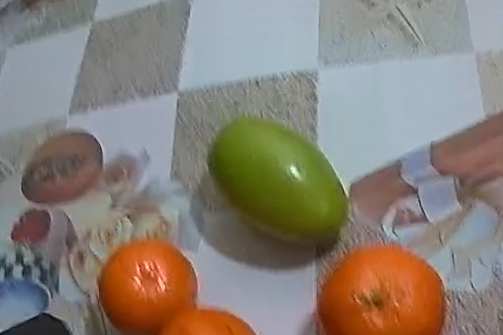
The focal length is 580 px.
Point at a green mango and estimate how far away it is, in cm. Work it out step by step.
Location: (270, 169)
Opposite edges: (217, 135), (341, 227)
Span in pixels = √((341 - 217)² + (227 - 135)²) = 154 px
Physical span ≈ 5.4 cm
Depth = focal length · physical span / span in pixels = 580 · 5.4 / 154 = 20.3 cm
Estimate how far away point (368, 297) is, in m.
0.166
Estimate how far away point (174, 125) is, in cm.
24.8
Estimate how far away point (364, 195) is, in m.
0.214
